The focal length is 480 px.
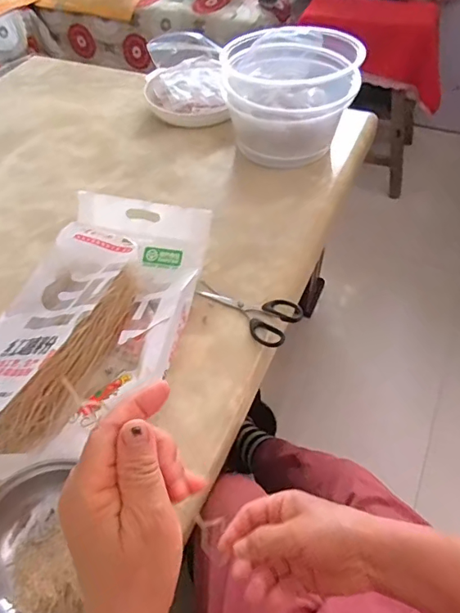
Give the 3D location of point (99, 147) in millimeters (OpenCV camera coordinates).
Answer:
(-244, -296, 881)

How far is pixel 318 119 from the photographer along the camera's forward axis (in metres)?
0.783

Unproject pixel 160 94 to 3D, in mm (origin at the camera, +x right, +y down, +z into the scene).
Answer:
(-136, -417, 932)

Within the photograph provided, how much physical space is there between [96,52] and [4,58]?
31.6cm

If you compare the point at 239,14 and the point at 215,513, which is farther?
the point at 239,14

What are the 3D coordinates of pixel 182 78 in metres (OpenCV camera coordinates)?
(-0.091, -0.432, 0.900)

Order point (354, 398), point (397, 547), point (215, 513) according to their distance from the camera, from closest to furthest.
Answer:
point (397, 547) < point (215, 513) < point (354, 398)

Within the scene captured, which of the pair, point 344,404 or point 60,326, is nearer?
point 60,326

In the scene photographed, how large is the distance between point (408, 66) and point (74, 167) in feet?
3.488

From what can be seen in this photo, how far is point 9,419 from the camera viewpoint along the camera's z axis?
20.00 inches

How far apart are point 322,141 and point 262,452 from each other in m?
0.548

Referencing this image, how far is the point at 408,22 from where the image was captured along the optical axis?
4.277 ft

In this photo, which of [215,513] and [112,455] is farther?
[215,513]

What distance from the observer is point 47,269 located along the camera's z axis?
0.652m

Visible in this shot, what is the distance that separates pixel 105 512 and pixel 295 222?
61.7cm

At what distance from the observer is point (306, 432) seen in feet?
3.455

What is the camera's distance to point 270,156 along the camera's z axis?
81.6cm

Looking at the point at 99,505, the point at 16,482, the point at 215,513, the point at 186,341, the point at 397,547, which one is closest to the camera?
the point at 99,505

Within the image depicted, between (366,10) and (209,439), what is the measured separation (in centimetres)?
131.6

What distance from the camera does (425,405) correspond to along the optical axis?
3.289 ft

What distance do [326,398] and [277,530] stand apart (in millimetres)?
706

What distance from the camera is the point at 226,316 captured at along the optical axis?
644mm

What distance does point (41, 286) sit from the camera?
25.00 inches
